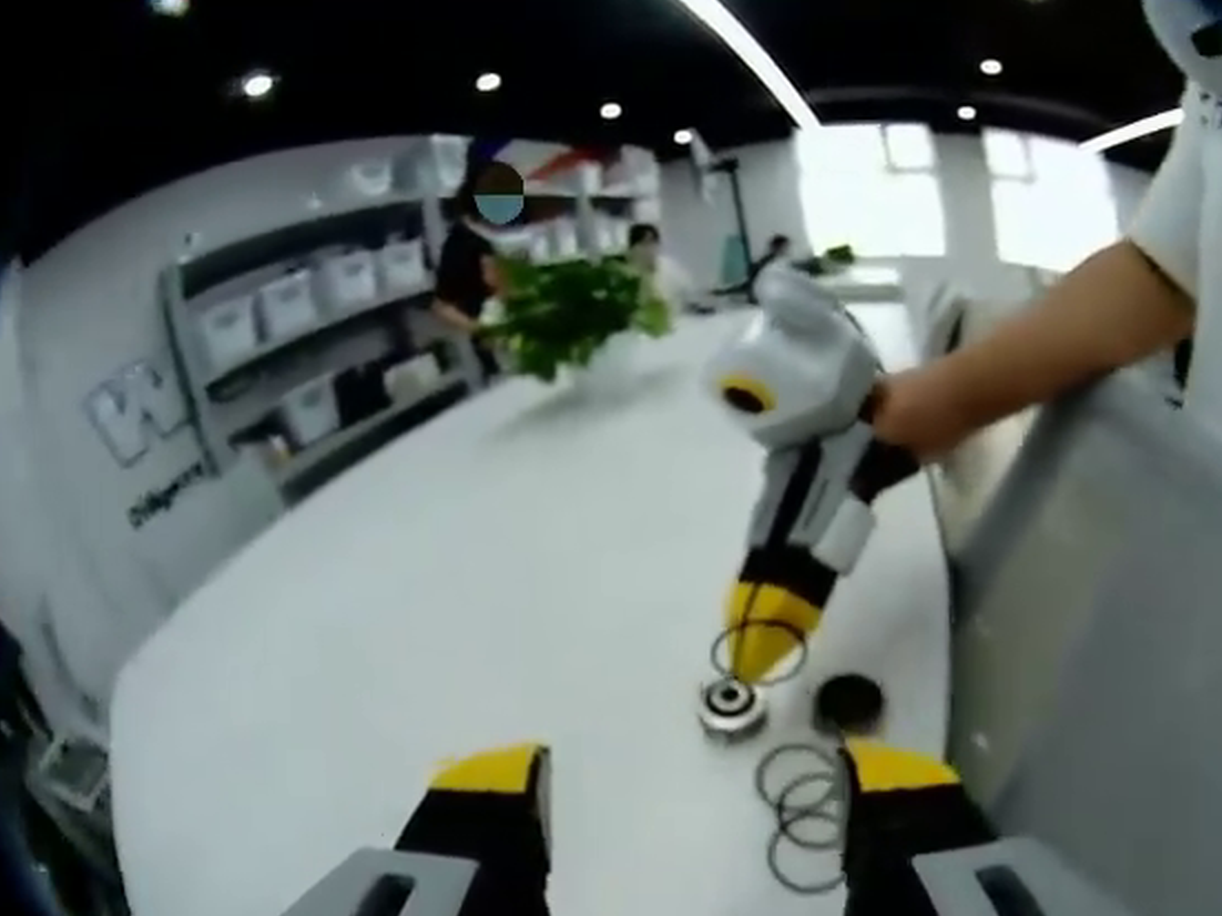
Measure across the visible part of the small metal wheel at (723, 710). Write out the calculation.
True span ≈ 3.8 cm
Edge pixels: (699, 710), (766, 710)
Span in the image = 766 − 699 = 67 px
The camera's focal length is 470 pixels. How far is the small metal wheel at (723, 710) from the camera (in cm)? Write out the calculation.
Depth = focal length × true span ÷ span in the image = 470 × 3.8 ÷ 67 = 26.7 cm
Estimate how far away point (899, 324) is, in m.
1.177
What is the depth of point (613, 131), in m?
3.349
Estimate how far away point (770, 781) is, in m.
0.225
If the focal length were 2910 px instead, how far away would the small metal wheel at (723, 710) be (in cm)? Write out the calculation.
Depth = focal length × true span ÷ span in the image = 2910 × 3.8 ÷ 67 = 165.0 cm
